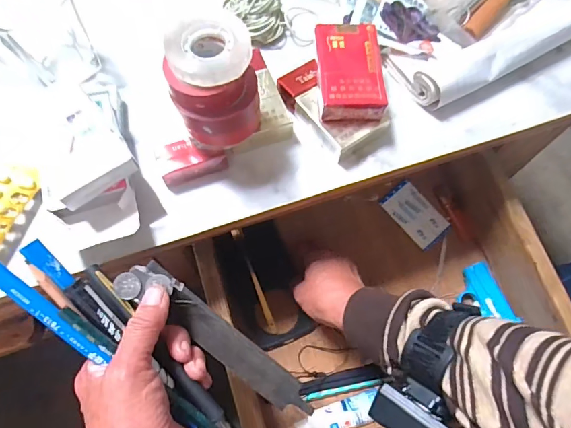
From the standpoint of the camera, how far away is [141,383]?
0.24m

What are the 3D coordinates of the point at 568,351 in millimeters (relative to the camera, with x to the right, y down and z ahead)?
(166, 81, 242)

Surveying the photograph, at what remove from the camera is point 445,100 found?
14.17 inches

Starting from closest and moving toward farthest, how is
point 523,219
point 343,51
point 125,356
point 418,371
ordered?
point 125,356, point 418,371, point 343,51, point 523,219

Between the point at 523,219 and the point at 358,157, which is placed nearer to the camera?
the point at 358,157

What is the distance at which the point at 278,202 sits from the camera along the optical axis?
34.8 centimetres

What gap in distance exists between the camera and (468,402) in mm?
276

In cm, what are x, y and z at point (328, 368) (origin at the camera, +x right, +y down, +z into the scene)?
(5.1, 18.3, 48.9)

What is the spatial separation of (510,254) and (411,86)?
245 millimetres

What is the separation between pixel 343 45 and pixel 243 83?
10.7 cm

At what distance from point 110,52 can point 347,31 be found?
23.1 centimetres

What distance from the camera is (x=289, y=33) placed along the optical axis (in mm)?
419

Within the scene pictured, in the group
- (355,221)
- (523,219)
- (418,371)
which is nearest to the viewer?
(418,371)

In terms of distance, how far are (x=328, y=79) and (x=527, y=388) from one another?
10.10 inches

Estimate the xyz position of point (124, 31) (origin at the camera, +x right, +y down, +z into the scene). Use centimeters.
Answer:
(-16.3, -18.5, 41.8)

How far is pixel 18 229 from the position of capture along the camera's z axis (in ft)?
1.09

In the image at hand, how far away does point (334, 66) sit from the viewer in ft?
1.12

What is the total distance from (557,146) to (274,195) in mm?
877

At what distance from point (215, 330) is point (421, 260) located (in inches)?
12.69

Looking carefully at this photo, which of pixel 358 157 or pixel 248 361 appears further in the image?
pixel 358 157

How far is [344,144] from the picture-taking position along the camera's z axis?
341 mm

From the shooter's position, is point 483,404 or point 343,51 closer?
point 483,404

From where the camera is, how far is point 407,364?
0.32 meters
